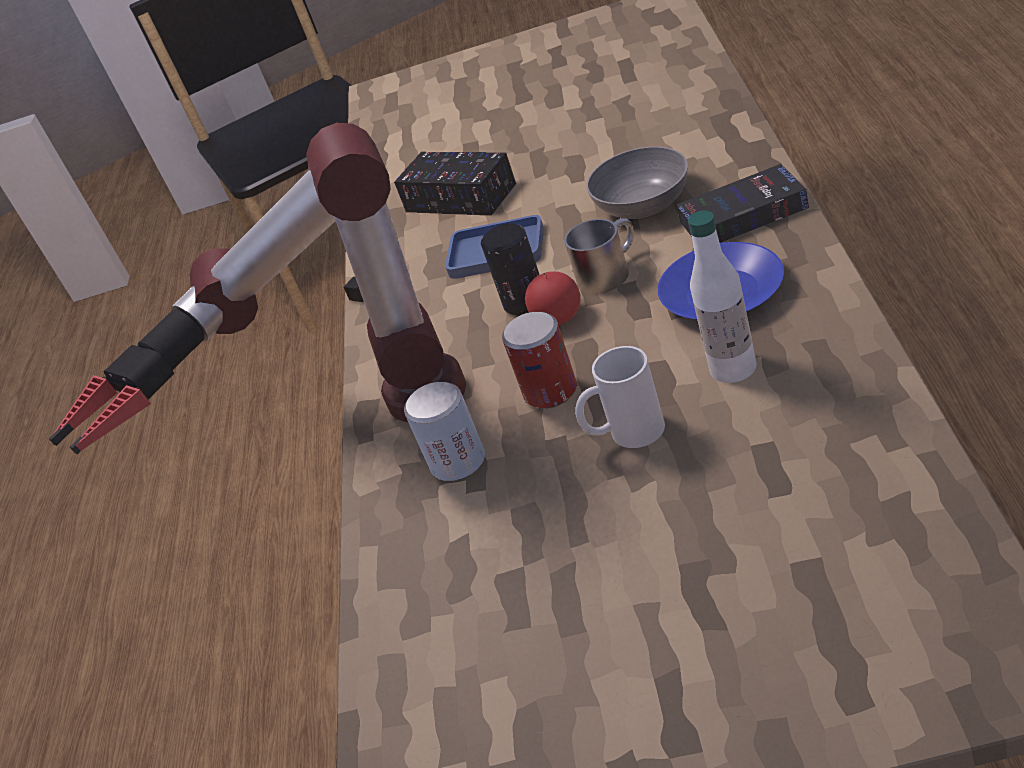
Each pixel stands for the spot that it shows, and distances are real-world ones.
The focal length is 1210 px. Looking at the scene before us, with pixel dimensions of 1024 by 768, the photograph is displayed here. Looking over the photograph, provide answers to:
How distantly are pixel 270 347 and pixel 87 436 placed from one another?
1.716 meters

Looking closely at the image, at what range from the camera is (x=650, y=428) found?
147.2cm

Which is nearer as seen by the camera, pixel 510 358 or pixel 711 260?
pixel 711 260

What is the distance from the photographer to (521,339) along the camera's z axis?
1.532 meters

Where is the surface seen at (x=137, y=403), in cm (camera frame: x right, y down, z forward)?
(-48.7, 2.5, 157.6)

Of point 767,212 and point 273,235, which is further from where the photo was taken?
point 767,212

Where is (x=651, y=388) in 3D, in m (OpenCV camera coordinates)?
(0.167, 0.005, 1.451)

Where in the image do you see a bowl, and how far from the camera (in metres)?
[638,182], 1.930 metres

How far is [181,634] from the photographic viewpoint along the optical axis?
2524mm

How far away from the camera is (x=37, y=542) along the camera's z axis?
2896mm

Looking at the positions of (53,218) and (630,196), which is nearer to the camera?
(630,196)

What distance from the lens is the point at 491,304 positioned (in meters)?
1.807

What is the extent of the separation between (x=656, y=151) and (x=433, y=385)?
634mm

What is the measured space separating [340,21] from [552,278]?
3.295 metres

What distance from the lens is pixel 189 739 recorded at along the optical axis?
2.303 meters

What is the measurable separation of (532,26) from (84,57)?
1.597 metres

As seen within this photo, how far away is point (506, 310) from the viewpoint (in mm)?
1769

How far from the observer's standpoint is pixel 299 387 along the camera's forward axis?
3078mm
